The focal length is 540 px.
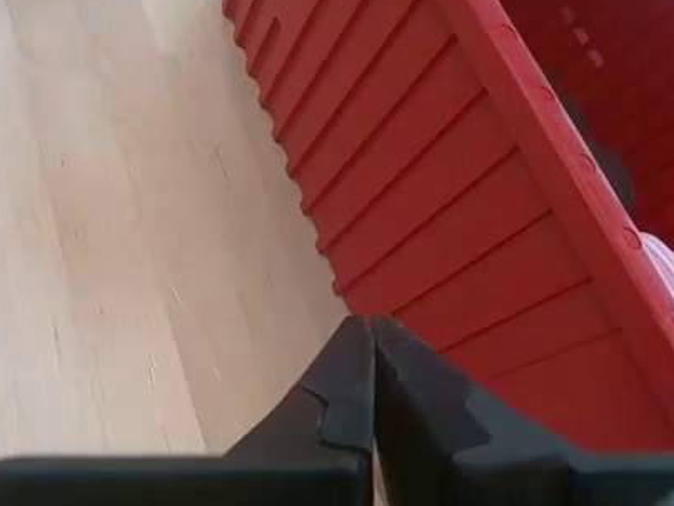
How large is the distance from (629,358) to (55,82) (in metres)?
0.34

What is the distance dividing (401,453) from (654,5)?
62.1cm

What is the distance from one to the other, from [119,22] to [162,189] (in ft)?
0.46

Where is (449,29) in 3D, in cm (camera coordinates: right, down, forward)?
(5.1, -10.1, 24.4)

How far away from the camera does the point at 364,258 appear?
0.33 metres

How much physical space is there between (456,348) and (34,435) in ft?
0.67

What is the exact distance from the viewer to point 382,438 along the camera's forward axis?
0.09m

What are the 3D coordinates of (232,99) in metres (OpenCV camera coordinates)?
(-0.077, -0.114, 0.400)

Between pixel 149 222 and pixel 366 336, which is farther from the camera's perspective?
pixel 149 222

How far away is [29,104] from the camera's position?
1.031ft

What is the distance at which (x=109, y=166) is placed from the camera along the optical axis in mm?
322

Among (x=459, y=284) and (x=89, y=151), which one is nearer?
(x=459, y=284)

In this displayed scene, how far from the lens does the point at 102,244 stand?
0.30 metres

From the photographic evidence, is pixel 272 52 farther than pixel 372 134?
Yes

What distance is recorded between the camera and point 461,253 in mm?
262

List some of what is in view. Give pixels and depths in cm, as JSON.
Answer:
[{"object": "bin", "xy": [479, 229], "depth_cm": 25.0}]

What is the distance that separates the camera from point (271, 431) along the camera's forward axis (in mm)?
61

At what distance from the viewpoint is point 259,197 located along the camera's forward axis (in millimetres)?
370
